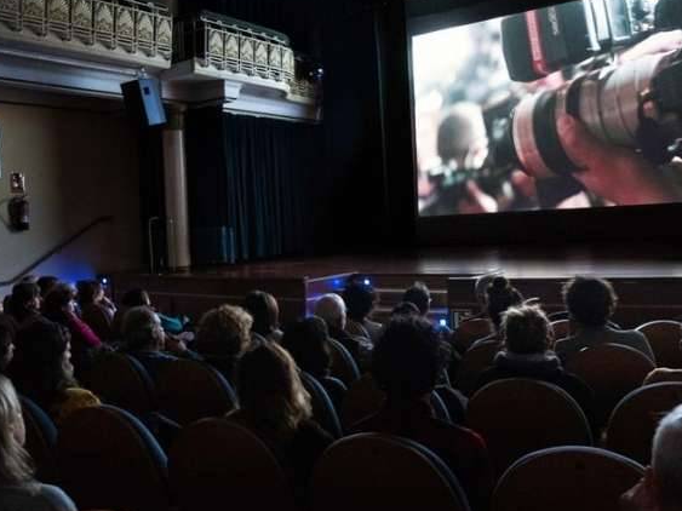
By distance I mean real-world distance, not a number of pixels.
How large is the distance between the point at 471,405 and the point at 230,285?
7048mm

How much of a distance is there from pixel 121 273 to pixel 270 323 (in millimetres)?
7689

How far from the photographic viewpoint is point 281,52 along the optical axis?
12.3 metres

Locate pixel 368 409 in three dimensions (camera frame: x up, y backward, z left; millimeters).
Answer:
(-576, -2811, -105)

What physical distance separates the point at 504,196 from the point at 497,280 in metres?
7.21

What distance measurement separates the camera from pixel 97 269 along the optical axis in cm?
1190

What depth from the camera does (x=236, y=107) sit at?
12.2m

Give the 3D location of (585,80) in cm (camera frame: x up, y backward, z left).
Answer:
(237, -1005, -332)

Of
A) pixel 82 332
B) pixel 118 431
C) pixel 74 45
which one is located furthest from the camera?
pixel 74 45

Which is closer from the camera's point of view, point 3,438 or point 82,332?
point 3,438

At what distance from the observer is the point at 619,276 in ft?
22.0

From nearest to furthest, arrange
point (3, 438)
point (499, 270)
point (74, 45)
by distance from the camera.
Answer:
point (3, 438), point (499, 270), point (74, 45)

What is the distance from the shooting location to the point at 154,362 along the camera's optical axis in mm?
3495

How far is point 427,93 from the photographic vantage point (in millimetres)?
12044

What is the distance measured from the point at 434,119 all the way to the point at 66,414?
991 centimetres

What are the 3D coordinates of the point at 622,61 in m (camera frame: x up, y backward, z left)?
(2.56, -9.73, -3.69)

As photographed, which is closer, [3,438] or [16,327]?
[3,438]

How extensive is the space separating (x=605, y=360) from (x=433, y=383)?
3.42ft

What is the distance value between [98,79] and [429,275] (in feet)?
17.9

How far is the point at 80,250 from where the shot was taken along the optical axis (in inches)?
458

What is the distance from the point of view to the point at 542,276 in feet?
23.4

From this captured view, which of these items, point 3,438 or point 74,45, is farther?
point 74,45

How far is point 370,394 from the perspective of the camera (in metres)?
2.81
